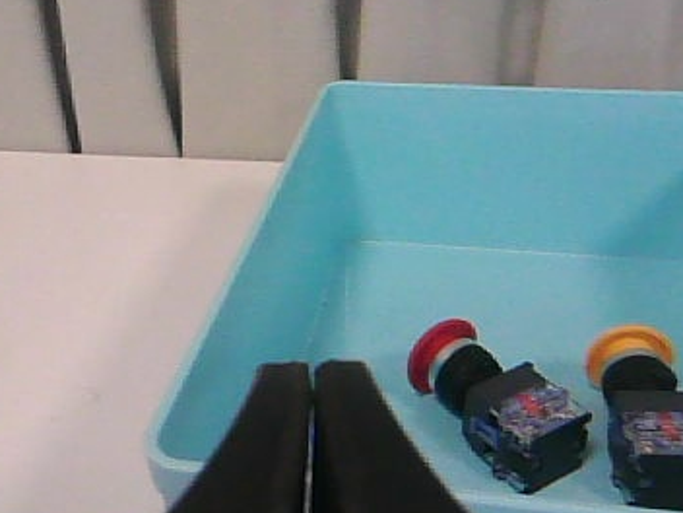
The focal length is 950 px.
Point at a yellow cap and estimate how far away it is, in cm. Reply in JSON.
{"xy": [631, 339], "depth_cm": 42.6}
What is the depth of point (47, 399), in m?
0.463
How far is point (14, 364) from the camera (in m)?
0.488
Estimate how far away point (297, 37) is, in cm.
64.2
